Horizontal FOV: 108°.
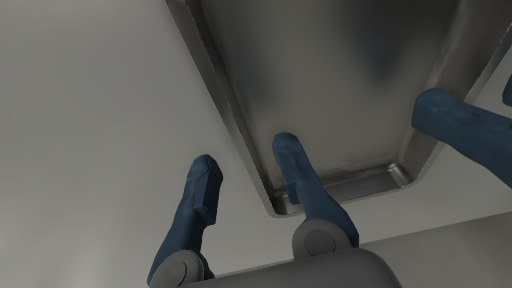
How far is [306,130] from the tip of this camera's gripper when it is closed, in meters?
0.056

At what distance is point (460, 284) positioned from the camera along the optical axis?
383 millimetres

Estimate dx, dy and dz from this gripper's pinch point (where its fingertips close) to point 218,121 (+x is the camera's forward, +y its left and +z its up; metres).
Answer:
(0.012, 0.021, 0.026)

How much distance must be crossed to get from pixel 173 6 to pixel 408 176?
0.224 m

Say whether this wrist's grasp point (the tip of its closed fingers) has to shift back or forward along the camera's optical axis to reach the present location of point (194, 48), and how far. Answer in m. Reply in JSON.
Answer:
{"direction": "back", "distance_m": 0.047}

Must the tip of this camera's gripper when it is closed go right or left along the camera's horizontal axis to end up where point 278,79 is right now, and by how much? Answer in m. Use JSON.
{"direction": "right", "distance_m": 0.020}

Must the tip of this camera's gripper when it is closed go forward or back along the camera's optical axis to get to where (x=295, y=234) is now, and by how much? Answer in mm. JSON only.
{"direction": "back", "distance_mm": 59}

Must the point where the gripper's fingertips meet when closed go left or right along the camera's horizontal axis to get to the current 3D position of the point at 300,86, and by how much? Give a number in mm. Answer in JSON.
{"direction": "right", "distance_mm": 35}

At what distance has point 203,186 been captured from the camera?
99 millimetres

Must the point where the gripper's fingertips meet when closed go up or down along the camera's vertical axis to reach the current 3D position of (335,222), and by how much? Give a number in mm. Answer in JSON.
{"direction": "down", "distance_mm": 18}

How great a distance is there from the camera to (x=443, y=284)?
0.388 meters

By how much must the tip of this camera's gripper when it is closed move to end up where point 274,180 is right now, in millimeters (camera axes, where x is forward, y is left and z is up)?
(67, -25, -27)

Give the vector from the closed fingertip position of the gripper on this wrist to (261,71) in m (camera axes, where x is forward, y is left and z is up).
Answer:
(-0.012, -0.010, 0.053)

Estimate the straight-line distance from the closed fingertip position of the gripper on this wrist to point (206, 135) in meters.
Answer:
0.041

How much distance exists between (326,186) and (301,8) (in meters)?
0.164

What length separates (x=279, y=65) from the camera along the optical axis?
11.0 centimetres

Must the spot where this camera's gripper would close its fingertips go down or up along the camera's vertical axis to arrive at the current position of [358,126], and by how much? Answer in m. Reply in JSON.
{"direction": "up", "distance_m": 0.024}

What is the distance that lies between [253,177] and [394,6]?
0.420 ft

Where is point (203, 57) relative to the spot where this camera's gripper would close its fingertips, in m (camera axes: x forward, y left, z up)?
(-0.044, 0.016, 0.046)

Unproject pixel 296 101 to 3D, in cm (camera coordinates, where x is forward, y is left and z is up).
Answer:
(12.8, -2.8, 2.9)
